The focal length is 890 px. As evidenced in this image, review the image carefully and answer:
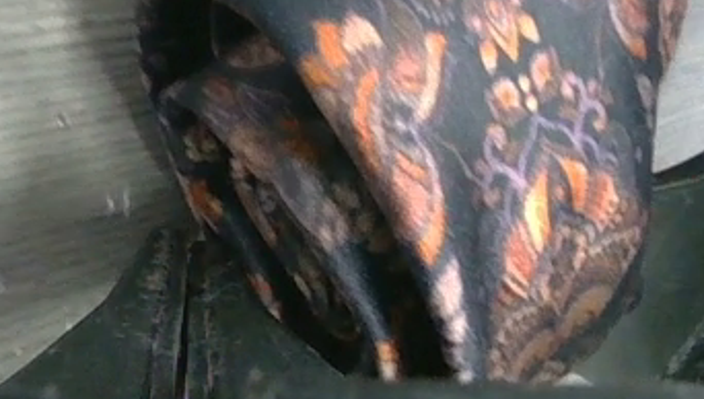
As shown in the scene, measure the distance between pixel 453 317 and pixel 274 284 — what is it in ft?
0.094

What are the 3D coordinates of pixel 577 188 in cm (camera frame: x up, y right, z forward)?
(0.2, 2.8, 12.2)

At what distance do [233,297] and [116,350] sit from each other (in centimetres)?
2.2

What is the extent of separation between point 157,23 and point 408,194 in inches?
1.70

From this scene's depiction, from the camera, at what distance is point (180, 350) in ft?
0.308

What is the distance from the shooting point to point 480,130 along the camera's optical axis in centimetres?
11.0

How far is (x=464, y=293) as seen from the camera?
0.362ft

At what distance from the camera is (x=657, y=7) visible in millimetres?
130

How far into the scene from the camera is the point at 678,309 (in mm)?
218

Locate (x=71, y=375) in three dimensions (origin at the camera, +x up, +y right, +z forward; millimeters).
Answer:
(-17, -27, 83)

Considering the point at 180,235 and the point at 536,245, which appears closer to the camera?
the point at 536,245

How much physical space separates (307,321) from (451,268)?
26 millimetres

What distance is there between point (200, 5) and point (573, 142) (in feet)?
0.173

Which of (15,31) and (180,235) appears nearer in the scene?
(15,31)

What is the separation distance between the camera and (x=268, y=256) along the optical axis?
126 mm

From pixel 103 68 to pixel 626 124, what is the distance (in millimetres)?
75

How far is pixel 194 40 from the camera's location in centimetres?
12.3

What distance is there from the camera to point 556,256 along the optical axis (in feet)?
0.401

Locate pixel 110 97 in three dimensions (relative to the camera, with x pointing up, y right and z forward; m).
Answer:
(0.016, -0.037, 0.133)

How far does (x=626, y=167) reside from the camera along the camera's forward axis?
12.9 centimetres
